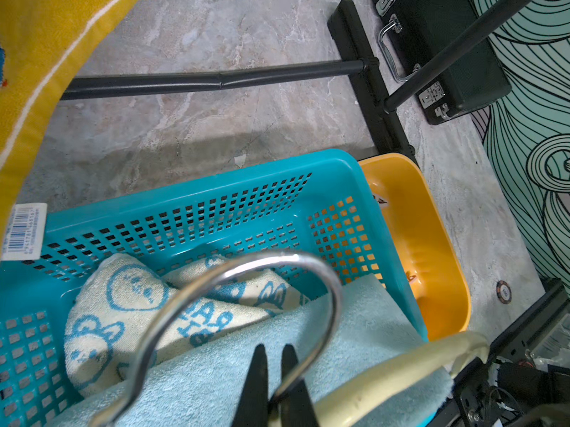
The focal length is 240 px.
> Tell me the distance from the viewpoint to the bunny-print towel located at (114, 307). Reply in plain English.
Measured from the camera, the bunny-print towel located at (114, 307) is 192 millimeters away.
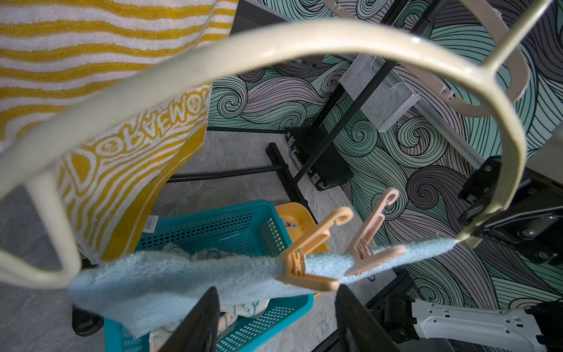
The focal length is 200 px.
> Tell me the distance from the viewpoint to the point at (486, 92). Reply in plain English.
Measured from the camera, the point at (486, 92) is 85 millimeters away.
